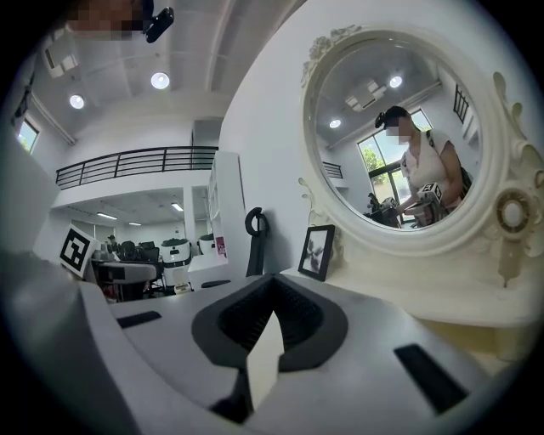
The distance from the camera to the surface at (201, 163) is 3.41 meters.
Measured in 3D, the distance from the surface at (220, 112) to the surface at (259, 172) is 4.86 meters.
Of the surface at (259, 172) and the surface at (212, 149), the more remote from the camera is the surface at (212, 149).
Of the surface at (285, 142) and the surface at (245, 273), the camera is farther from the surface at (245, 273).
